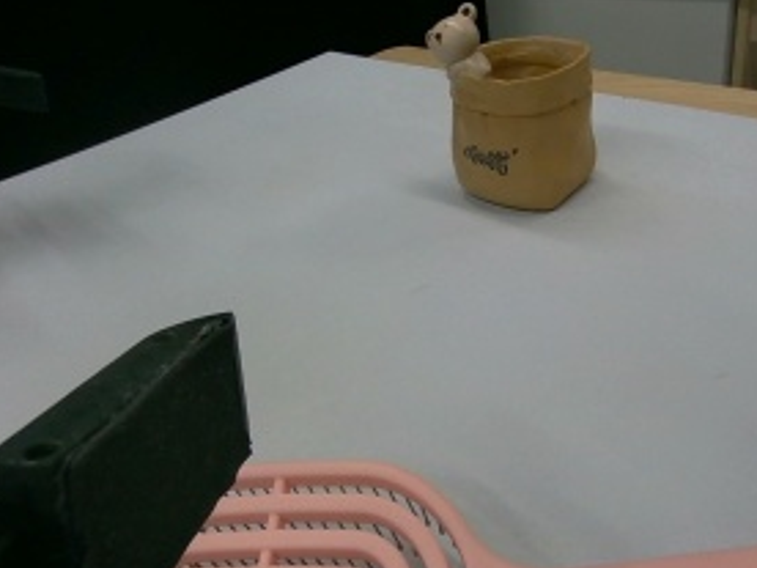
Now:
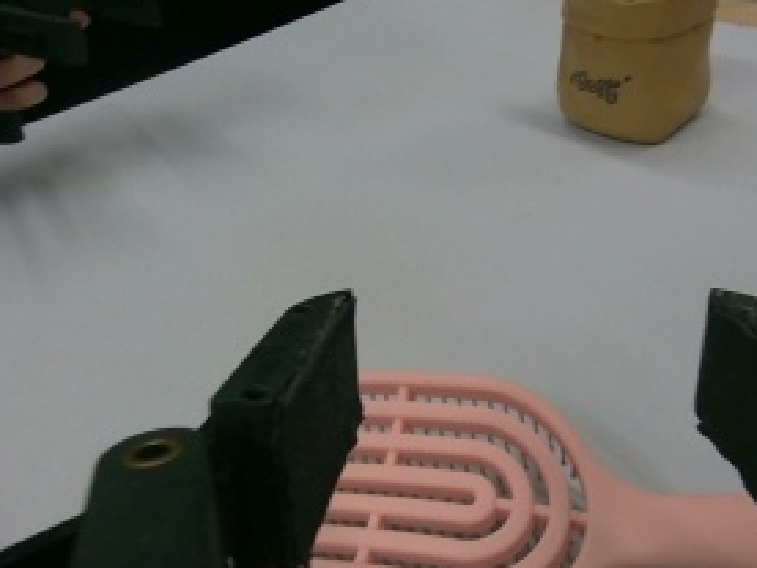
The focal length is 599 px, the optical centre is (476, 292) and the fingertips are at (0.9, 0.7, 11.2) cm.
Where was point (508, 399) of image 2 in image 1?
[390, 483]
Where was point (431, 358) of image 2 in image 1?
[324, 443]
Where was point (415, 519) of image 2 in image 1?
out of view
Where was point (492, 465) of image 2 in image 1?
[370, 556]
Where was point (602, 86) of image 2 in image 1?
[492, 159]
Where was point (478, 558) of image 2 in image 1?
out of view
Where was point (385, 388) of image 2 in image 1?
[262, 481]
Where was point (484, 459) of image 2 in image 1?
[362, 551]
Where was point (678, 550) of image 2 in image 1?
out of view
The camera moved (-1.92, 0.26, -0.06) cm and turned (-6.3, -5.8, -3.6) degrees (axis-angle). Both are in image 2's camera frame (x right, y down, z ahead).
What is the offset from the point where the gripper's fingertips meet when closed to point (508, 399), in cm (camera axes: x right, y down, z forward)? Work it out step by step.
Match in image 1: (390, 483)
Lens distortion: small
Without the rotation = (390, 483) rotated by (6.3, 5.8, 3.6) degrees = (443, 407)
Shift in x = 443 - 508 = -65 px
Pixels from centre = 443 - 476 = -33 px
Depth = (focal length * move right - pixels from centre * move ahead) / shift = (599 * (-1.92) - (-33) * (-0.06)) / (-65) = (-1150.08 - 1.98) / (-65) = -1152.06 / (-65) = 17.7 cm
Right of the camera = (x - centre x) * depth / focal length = (508 - 476) * 17.7 / 599 = 0.9 cm
Down from the camera = (y - centre y) * depth / focal length = (399 - 292) * 17.7 / 599 = 3.2 cm
From the fingertips = (right, down, depth) - fingertips = (0.9, 3.2, 17.7) - (0.9, 0.7, 11.2) = (0.0, 2.5, 6.5) cm
Between the fingers? no
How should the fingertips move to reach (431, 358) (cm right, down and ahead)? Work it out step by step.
Match in image 1: (324, 443)
Lens distortion: small
Without the rotation = (324, 443) rotated by (6.3, 5.8, 3.6) degrees = (383, 365)
Shift in x = 383 - 431 = -48 px
Pixels from centre = 383 - 476 = -93 px
Depth = (focal length * move right - pixels from centre * move ahead) / shift = (599 * (-1.92) - (-93) * (-0.06)) / (-48) = (-1150.08 - 5.58) / (-48) = -1155.66 / (-48) = 24.1 cm
Right of the camera = (x - centre x) * depth / focal length = (431 - 476) * 24.1 / 599 = -1.8 cm
Down from the camera = (y - centre y) * depth / focal length = (358 - 292) * 24.1 / 599 = 2.7 cm
From the fingertips = (right, down, depth) - fingertips = (-1.8, 2.7, 24.1) - (0.9, 0.7, 11.2) = (-2.7, 2.0, 12.9) cm
Between the fingers? no
